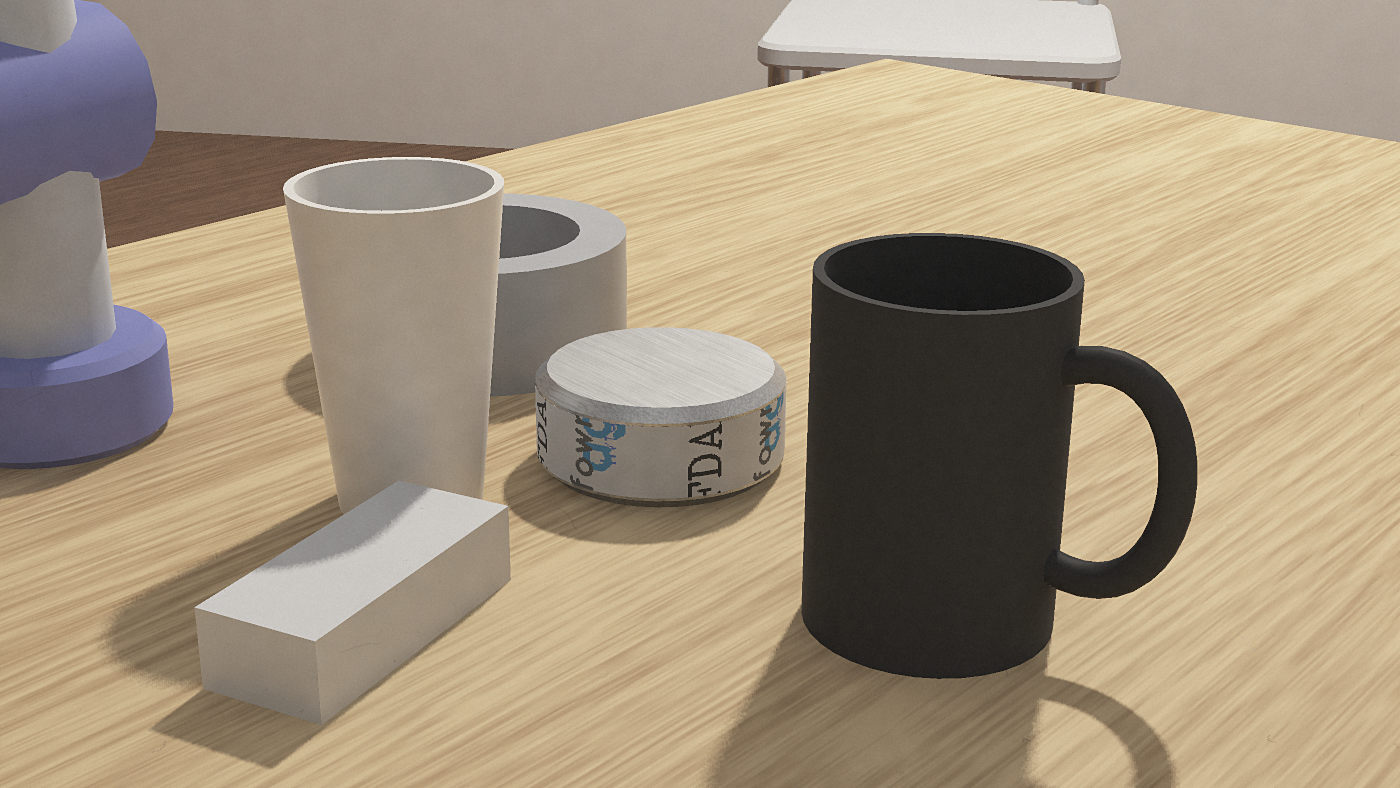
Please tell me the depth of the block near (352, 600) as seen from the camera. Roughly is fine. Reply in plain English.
Approximately 48cm.

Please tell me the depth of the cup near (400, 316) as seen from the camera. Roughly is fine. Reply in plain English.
Approximately 54cm.

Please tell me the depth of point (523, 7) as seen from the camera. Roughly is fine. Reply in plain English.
Approximately 350cm.

